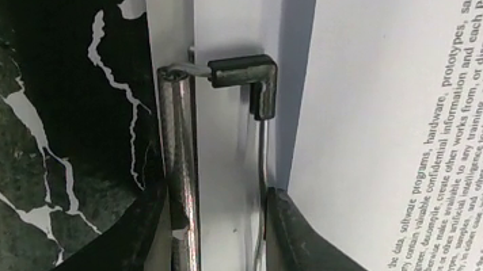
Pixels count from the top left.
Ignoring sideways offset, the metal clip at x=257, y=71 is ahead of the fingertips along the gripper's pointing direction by 0.3 in.
